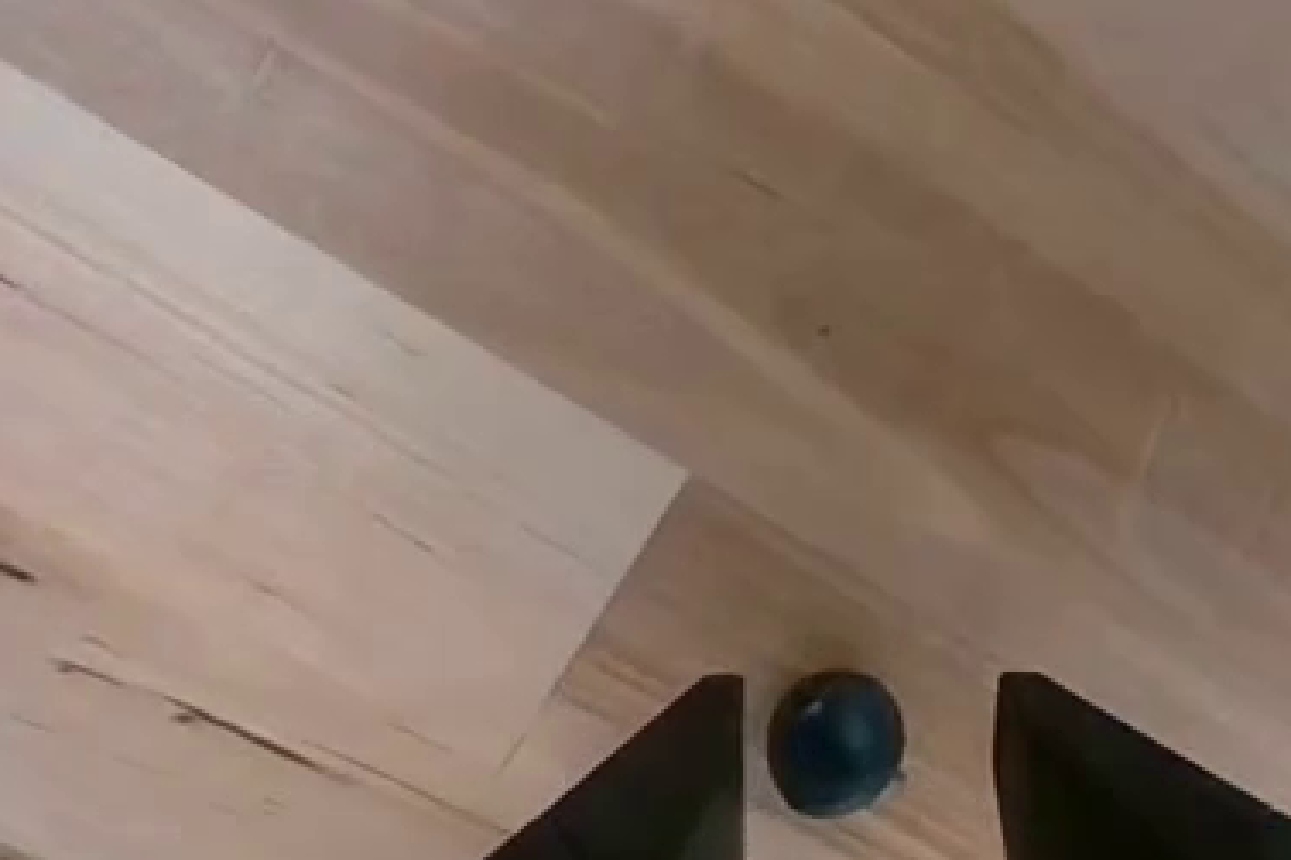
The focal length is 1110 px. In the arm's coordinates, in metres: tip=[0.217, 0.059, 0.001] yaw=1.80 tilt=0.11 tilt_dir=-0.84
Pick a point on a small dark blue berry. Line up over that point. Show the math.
Small dark blue berry: pixel (837, 741)
Spot straight below the gripper: (885, 641)
Gap right in the picture ~ -0.005 m
Gap up in the picture ~ -0.008 m
Picture right, in the arm's axes = (cos(yaw), sin(yaw)) = (cos(1.80), sin(1.80)) = (-0.227, 0.974)
Picture up, in the arm's axes = (-sin(yaw), cos(yaw)) = (-0.974, -0.227)
Move = gap right * picture right + gap up * picture up = -0.005 * (-0.227, 0.974) + (-0.008) * (-0.974, -0.227) = (0.009, -0.003) m
Target = tip + move = (0.217, 0.059) + (0.009, -0.003) = (0.226, 0.056) m
Length of the move = sqrt(0.009**2 + (-0.003)**2) = 0.009 m
Already lined up (within 0.02 m)? 0.009 < 0.02, so yes
